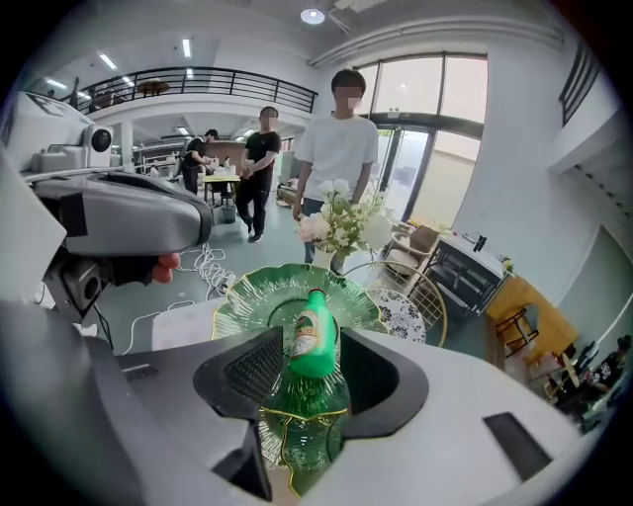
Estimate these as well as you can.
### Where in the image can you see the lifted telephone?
I can't find the lifted telephone in this picture.

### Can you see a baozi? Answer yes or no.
No.

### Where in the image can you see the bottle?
(311, 336)

